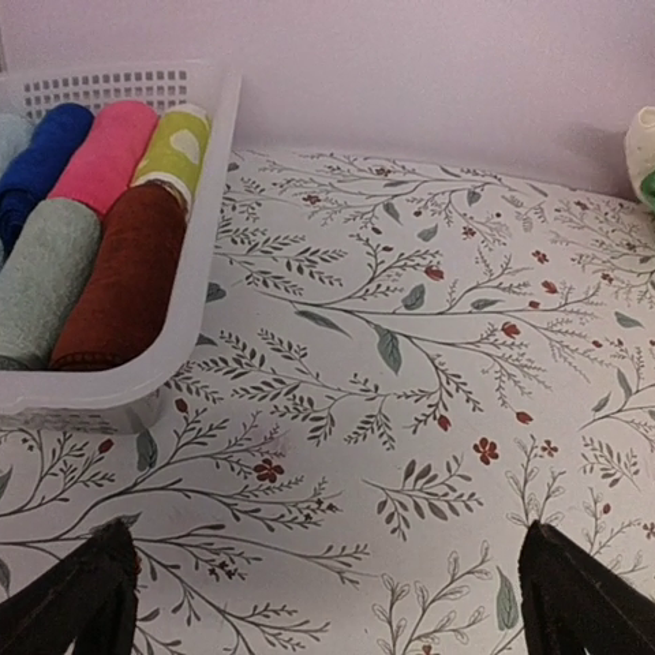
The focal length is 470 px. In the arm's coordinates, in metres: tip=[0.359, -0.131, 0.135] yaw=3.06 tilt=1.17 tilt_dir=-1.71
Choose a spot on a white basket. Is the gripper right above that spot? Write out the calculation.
White basket: pixel (111, 401)
Going straight down, the gripper lands at: (293, 611)
Gap right in the image ≈ -0.070 m
Gap up in the image ≈ 0.050 m
Image right, in the arm's axes = (cos(yaw), sin(yaw)) = (cos(3.06), sin(3.06)) = (-0.997, 0.082)
Image up, in the arm's axes = (-sin(yaw), cos(yaw)) = (-0.082, -0.997)
Move = gap right * image right + gap up * image up = -0.070 * (-0.997, 0.082) + 0.050 * (-0.082, -0.997) = (0.066, -0.056) m
New position = tip + move = (0.359, -0.131) + (0.066, -0.056) = (0.425, -0.187) m
Distance to move = sqrt(0.066^2 + (-0.056)^2) = 0.087 m
Lined up (within 0.02 m)? 0.087 >= 0.02, so no
